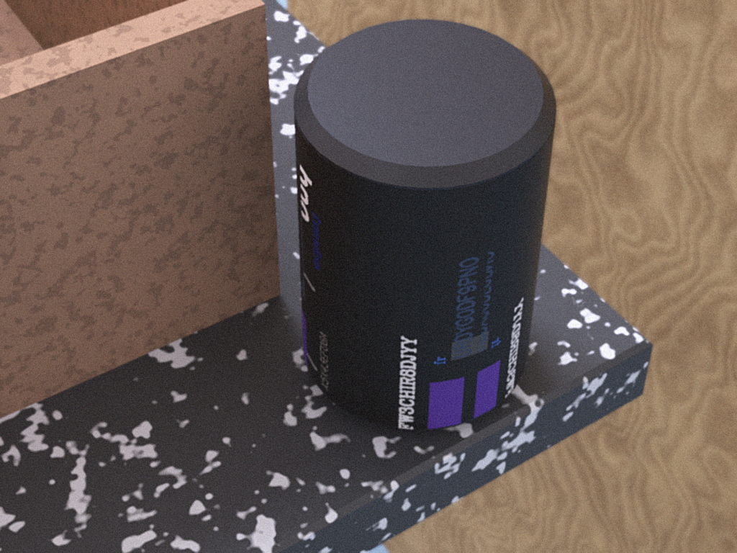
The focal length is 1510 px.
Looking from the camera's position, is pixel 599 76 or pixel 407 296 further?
pixel 599 76

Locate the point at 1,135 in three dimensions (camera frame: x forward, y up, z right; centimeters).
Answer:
(41.1, 3.8, -10.0)

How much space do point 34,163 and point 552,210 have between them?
0.633m

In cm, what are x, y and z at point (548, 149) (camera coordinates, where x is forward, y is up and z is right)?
(41.9, 3.5, 5.0)

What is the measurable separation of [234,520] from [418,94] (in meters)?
0.139

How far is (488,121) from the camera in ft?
1.355

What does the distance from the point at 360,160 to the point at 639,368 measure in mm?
156

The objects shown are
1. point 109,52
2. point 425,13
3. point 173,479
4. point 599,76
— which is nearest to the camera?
point 109,52

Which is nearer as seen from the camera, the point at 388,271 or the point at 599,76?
the point at 388,271

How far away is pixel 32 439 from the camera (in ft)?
1.556

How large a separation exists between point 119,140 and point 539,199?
0.399 feet

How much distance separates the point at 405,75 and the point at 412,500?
136mm

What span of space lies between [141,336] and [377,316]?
95 mm

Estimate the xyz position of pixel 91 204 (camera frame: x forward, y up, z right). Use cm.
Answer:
(44.5, 2.1, -8.1)

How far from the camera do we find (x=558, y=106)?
3.152 ft

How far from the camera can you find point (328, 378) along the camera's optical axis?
474 millimetres

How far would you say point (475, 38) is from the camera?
0.439 meters

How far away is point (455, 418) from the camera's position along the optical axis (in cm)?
47.1

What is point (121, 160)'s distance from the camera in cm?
44.0

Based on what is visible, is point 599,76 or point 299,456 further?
point 599,76

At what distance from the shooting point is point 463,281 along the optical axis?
16.82 inches

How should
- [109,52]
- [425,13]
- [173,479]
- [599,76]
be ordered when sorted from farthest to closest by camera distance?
[425,13] → [599,76] → [173,479] → [109,52]

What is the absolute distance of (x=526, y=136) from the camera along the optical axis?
1.343 ft
